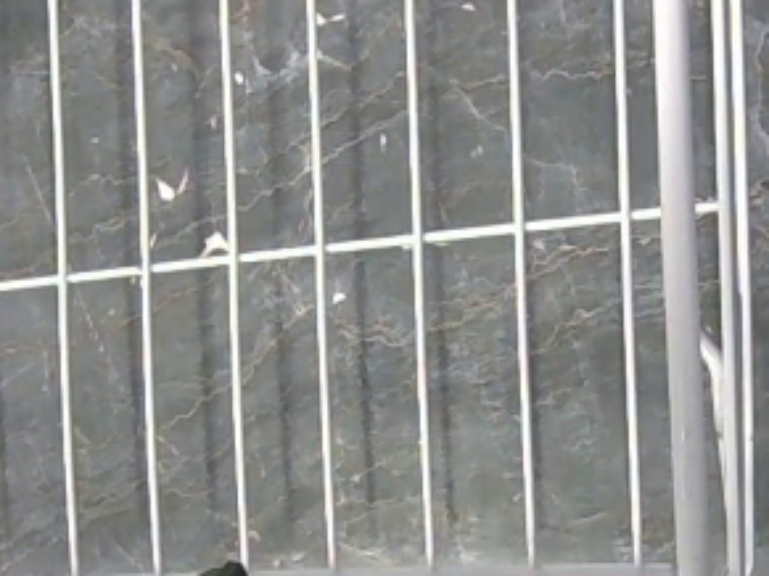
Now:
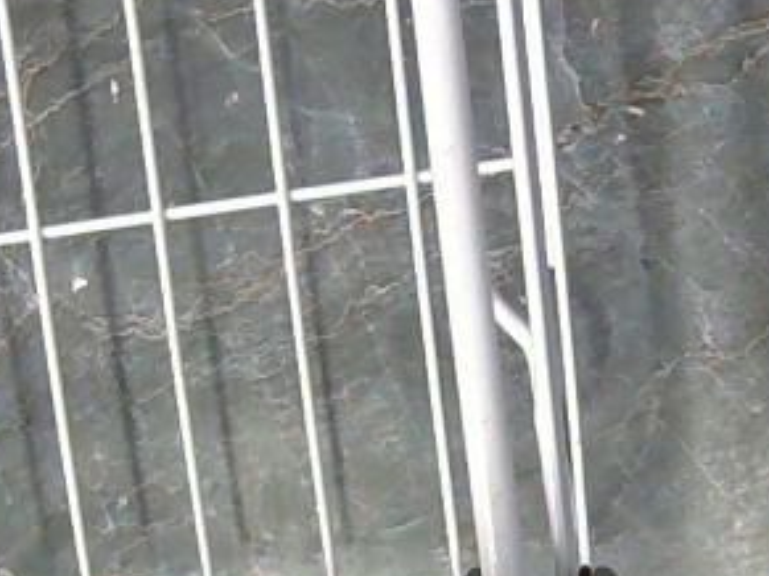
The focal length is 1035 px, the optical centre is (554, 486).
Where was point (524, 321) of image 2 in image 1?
[715, 344]
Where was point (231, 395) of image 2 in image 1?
[453, 396]
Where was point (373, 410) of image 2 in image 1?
[572, 416]
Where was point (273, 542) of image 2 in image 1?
[477, 524]
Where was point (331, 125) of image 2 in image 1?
[557, 175]
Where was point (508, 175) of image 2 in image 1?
[713, 216]
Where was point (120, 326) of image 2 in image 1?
[367, 333]
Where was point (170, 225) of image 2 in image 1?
[424, 247]
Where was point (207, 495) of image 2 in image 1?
[425, 479]
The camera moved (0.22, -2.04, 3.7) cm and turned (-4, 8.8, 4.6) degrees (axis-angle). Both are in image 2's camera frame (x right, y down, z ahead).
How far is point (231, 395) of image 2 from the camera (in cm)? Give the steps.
In image 1: (453, 396)
Lens distortion: small
With the camera's turn undone = (453, 396) rotated by (4, -8.8, -4.6) degrees = (277, 334)
Shift in y = 334 - 395 = -61 px
Pixels from centre = 334 - 486 = -152 px
Depth = (focal length × move down - pixels from centre × move ahead) / shift = (1035 × (-2.04) - (-152) × 3.7) / (-61) = (-2111.4 - (-562.4)) / (-61) = -1549 / (-61) = 25.4 cm
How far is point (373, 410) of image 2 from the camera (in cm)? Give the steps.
In image 1: (572, 416)
Lens distortion: small
With the camera's turn undone = (572, 416) rotated by (4, -8.8, -4.6) degrees = (403, 347)
Shift in y = 347 - 410 = -63 px
Pixels from centre = 347 - 486 = -139 px
Depth = (focal length × move down - pixels from centre × move ahead) / shift = (1035 × (-2.04) - (-139) × 3.7) / (-63) = (-2111.4 - (-514.3)) / (-63) = -1597.1 / (-63) = 25.4 cm
